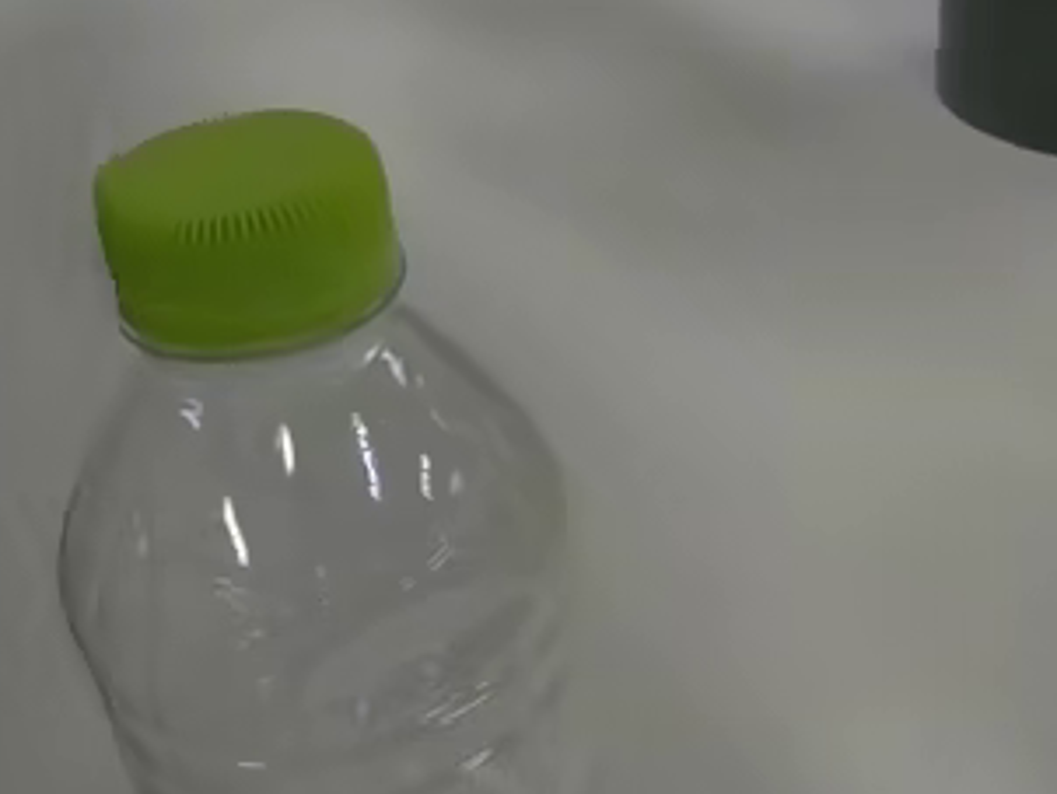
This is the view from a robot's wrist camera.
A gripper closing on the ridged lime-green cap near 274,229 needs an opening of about 3.0 centimetres.
